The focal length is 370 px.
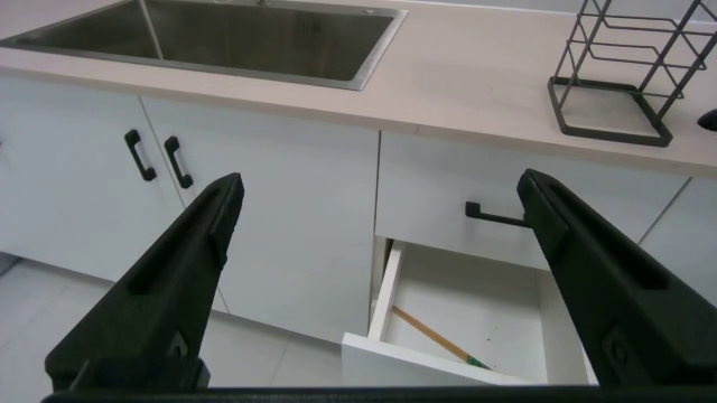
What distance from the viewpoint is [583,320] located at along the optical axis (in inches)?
3.82

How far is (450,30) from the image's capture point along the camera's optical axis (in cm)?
75.4

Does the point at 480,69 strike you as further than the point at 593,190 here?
Yes

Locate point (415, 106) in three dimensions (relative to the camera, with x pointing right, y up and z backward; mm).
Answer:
(81, 135, -499)

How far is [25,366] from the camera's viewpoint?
38.43 inches

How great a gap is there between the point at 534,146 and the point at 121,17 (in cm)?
97.5

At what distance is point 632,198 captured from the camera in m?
0.47

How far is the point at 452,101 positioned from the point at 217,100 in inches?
13.02

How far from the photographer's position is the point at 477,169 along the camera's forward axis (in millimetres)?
504

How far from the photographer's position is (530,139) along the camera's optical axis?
44.1cm

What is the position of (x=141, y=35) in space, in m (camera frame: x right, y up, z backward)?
(-0.554, 0.441, -0.941)

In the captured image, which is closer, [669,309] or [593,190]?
[669,309]

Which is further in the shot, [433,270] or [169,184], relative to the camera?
[433,270]

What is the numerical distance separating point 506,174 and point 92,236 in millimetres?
962

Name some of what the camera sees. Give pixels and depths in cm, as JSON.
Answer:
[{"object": "thin wooden stick", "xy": [431, 334], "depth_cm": 69.9}]

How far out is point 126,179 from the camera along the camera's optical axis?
28.38 inches

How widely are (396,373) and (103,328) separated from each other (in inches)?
20.14

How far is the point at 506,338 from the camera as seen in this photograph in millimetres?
695
